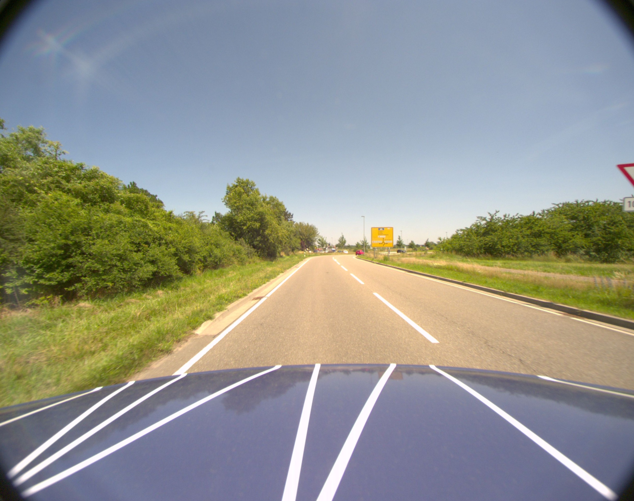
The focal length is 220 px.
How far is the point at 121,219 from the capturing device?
27.2ft

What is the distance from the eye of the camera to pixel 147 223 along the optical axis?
391 inches

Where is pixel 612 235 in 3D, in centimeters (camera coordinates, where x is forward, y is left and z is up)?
(2673, -3528, 214)

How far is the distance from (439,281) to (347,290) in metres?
5.35

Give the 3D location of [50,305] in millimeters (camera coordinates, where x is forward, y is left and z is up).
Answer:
(5716, 6869, -1348)

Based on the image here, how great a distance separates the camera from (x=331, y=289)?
9.41 meters

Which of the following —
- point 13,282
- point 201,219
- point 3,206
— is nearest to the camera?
point 13,282

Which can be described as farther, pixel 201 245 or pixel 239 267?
pixel 239 267

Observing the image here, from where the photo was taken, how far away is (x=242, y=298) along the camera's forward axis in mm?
7040

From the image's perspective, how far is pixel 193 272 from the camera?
11.9m

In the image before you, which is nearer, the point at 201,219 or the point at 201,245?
the point at 201,245

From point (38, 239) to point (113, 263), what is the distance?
65.5 inches

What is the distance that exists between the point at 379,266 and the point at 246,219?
15769 mm

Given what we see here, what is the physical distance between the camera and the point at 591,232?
29.0 metres

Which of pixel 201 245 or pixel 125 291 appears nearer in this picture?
pixel 125 291

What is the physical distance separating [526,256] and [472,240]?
20.5 feet

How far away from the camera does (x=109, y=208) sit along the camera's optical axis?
8.56m

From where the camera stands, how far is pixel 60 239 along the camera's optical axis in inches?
227

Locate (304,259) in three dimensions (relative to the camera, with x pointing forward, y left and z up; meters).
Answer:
(30.72, 1.93, -0.93)

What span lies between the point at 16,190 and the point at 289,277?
1055 centimetres

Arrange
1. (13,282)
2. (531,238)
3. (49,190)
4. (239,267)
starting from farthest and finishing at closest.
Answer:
1. (531,238)
2. (239,267)
3. (49,190)
4. (13,282)

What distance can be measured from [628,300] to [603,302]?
0.38m

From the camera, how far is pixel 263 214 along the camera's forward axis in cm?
2703
